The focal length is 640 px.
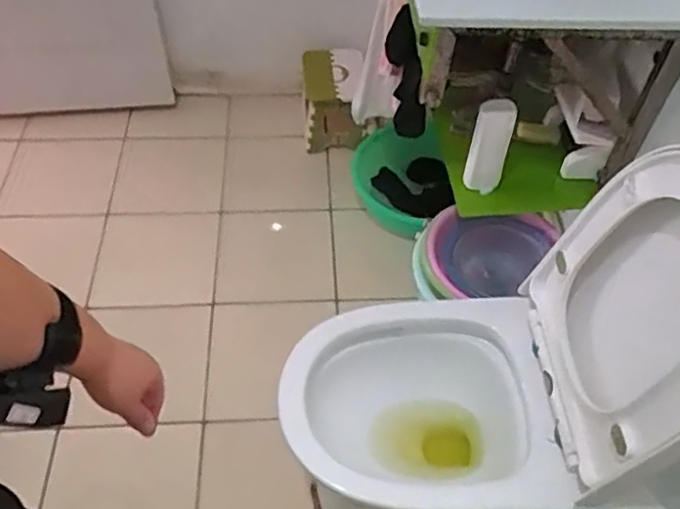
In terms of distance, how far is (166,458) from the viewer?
4.404 ft

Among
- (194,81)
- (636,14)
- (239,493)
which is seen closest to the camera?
(636,14)

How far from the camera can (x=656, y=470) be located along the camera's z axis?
83.7 cm

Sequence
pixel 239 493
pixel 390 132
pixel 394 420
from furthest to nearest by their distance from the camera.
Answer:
pixel 390 132, pixel 239 493, pixel 394 420

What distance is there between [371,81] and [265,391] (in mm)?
897

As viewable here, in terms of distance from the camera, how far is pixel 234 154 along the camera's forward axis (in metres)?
2.036

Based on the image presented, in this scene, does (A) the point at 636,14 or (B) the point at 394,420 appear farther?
(B) the point at 394,420

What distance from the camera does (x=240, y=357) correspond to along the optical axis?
182.8 cm

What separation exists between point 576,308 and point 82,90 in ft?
5.463

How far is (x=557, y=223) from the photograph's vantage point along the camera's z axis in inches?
53.34

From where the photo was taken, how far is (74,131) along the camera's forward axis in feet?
6.715

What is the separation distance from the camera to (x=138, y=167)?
202.3cm

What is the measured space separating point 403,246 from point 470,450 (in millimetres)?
736

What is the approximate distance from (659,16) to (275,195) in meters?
1.216

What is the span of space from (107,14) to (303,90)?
2.016ft

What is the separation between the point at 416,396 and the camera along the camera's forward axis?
1180 mm

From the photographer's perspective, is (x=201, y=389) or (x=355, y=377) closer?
(x=355, y=377)

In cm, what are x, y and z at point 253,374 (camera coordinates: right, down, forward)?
(-24.4, 33.9, 180.5)

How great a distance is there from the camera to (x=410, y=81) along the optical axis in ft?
3.868

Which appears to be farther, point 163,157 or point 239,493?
point 163,157

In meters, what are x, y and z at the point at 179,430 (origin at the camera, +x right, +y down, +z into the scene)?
(-0.349, 0.381, 1.391)

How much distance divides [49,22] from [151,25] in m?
0.345

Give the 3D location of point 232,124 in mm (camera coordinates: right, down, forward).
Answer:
(-349, -420, 2058)
